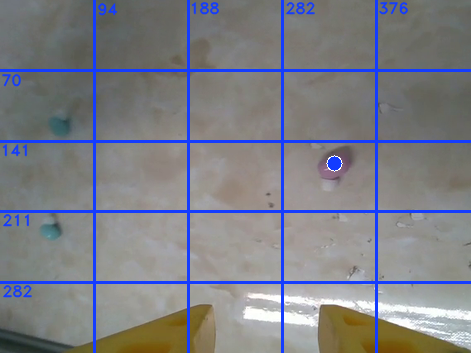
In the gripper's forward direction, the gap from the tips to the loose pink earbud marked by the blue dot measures 13.3 cm.
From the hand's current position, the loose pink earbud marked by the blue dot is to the right.
